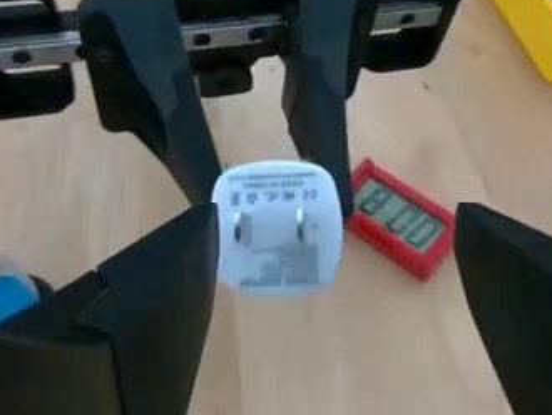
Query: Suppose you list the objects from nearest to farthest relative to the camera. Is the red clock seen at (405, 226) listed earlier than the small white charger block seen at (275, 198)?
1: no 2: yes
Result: 1
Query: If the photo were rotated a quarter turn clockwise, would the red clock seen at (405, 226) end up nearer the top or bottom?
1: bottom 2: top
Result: 1
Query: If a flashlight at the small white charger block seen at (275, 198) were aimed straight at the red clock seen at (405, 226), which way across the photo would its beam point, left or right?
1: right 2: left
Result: 1
